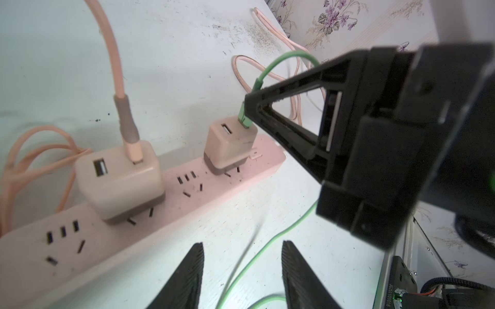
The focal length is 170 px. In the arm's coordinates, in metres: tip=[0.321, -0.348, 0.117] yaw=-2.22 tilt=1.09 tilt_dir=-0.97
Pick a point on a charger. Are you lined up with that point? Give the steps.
Charger: pixel (231, 138)
Going straight down, the gripper lands at: (190, 255)
Offset right in the picture ≈ 0.000 m
Offset up in the picture ≈ 0.083 m
Picture right, in the arm's axes = (cos(yaw), sin(yaw)) = (cos(-2.22), sin(-2.22)) = (-0.605, -0.797)
Picture up, in the arm's axes = (-sin(yaw), cos(yaw)) = (0.797, -0.605)
Move = offset right × picture right + offset up × picture up = 0.000 × (-0.605, -0.797) + 0.083 × (0.797, -0.605) = (0.066, -0.050) m
Target = tip + move = (0.321, -0.348) + (0.066, -0.050) = (0.387, -0.398) m
Length of the move = √(0.066² + (-0.050)²) = 0.083 m
Lined up (within 0.02 m)? 0.083 ≥ 0.02, so no
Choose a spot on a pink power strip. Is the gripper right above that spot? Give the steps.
Pink power strip: pixel (64, 249)
Going straight down, the gripper lands at: (190, 255)
Offset right in the picture ≈ -0.090 m
Offset up in the picture ≈ 0.001 m
Picture right, in the arm's axes = (cos(yaw), sin(yaw)) = (cos(-2.22), sin(-2.22)) = (-0.605, -0.797)
Picture up, in the arm's axes = (-sin(yaw), cos(yaw)) = (0.797, -0.605)
Move = offset right × picture right + offset up × picture up = -0.090 × (-0.605, -0.797) + 0.001 × (0.797, -0.605) = (0.055, 0.071) m
Target = tip + move = (0.321, -0.348) + (0.055, 0.071) = (0.376, -0.277) m
Length of the move = √(0.055² + 0.071²) = 0.090 m
Lined up (within 0.02 m)? 0.090 ≥ 0.02, so no
